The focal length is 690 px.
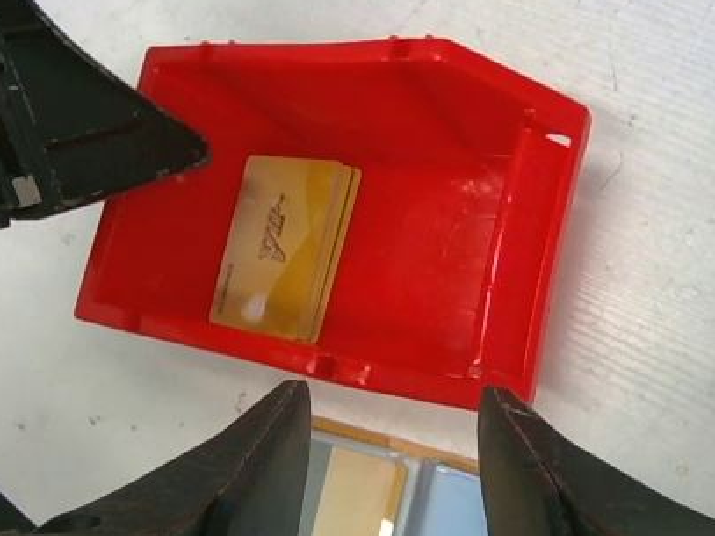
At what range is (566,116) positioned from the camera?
0.249m

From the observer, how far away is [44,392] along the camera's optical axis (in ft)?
1.263

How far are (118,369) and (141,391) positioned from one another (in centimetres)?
1.9

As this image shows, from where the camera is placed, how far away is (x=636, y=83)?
0.977ft

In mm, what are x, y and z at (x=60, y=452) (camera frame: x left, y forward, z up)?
(158, 372, -99)

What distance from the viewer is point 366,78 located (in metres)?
0.260

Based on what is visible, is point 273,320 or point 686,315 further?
point 273,320

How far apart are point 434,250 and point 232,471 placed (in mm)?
226

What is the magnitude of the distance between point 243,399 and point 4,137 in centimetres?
15.7

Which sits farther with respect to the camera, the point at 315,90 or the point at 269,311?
the point at 269,311

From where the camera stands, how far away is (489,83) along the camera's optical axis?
24.1cm

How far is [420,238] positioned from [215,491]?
236 mm

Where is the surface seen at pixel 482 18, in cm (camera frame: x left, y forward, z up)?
(-6.0, 33.3, 11.8)

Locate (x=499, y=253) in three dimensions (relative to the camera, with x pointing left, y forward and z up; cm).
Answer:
(-5.0, 24.2, 0.5)

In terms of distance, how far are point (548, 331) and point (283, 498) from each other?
0.642 ft

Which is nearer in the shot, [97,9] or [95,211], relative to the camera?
[95,211]

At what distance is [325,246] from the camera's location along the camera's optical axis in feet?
1.058

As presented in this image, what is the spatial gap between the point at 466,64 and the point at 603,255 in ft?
0.343

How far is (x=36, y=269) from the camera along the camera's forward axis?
1.334 ft

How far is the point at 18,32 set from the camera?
24.8 cm

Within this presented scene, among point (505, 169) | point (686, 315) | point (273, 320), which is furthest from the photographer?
point (273, 320)

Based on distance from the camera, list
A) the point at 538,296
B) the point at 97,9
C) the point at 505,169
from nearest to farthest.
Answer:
1. the point at 538,296
2. the point at 505,169
3. the point at 97,9

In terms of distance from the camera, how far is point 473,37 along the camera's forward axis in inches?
13.10
